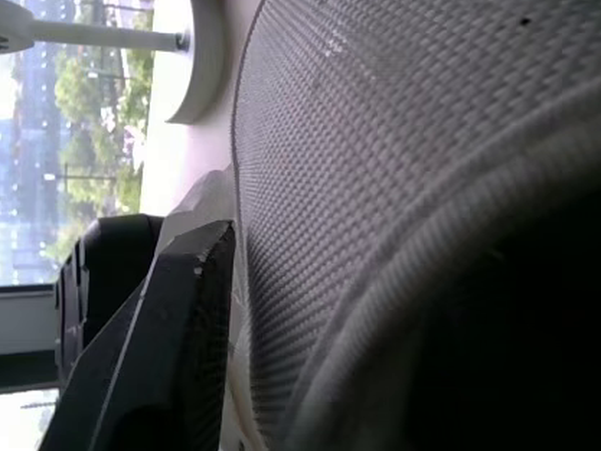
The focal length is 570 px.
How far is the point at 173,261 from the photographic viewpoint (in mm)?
82

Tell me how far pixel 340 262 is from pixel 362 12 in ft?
0.118

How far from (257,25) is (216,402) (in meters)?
0.072

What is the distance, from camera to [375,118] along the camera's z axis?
0.067 meters

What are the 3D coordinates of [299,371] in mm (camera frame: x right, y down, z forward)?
(0, 18, 69)

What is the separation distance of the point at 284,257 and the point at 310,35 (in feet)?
0.121

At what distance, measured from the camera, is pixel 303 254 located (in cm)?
7.3

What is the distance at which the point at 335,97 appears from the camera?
0.076m

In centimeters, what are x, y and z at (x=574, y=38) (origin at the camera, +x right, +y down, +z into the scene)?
(2.6, -1.8, 5.2)

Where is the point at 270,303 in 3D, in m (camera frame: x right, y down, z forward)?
(-0.004, 0.011, 0.079)

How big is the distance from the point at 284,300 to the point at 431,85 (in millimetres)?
34

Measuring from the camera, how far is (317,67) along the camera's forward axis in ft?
0.273

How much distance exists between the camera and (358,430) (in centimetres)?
6.9

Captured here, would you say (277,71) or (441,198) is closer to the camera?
(441,198)

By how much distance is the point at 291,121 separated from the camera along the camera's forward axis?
8.5 centimetres

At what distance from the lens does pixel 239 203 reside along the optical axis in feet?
0.322

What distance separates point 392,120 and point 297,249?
0.072ft

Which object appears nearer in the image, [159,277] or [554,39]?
[554,39]

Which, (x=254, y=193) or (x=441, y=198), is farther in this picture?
(x=254, y=193)

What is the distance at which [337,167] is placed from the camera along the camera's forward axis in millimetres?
71
